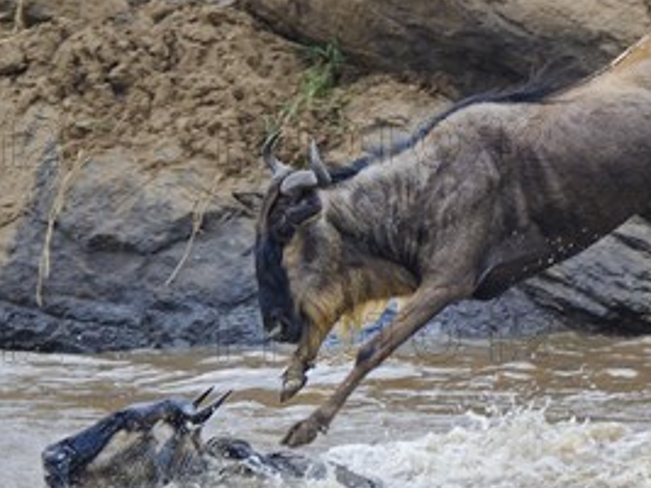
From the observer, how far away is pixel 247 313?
11.7 meters

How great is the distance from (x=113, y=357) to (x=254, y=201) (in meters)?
0.98

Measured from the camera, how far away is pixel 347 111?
12.4m

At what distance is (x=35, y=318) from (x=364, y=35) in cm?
215

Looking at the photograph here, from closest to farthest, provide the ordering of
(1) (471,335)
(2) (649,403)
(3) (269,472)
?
(3) (269,472) < (2) (649,403) < (1) (471,335)

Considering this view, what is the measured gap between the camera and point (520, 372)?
10769mm

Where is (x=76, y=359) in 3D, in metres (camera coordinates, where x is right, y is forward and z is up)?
(-1.11, 11.46, -0.52)

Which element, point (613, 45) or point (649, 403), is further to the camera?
point (613, 45)

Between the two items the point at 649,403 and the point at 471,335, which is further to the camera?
the point at 471,335

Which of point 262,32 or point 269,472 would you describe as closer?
point 269,472

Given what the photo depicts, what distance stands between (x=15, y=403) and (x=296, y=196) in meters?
1.80

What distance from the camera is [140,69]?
499 inches

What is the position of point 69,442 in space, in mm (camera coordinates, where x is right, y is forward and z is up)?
(-815, 8140, -633)

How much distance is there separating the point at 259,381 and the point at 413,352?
901 mm

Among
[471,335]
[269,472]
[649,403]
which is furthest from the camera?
[471,335]

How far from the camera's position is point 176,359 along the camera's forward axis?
11.4 metres

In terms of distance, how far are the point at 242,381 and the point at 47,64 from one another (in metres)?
2.72

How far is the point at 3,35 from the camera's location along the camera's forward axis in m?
13.0

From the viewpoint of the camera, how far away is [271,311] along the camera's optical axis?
922 cm

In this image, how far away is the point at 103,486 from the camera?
317 inches

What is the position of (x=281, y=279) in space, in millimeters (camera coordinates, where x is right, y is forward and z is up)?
(-159, 9195, -128)

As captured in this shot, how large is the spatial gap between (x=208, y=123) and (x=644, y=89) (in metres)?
3.33

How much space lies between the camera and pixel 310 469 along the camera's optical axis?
8.13 metres
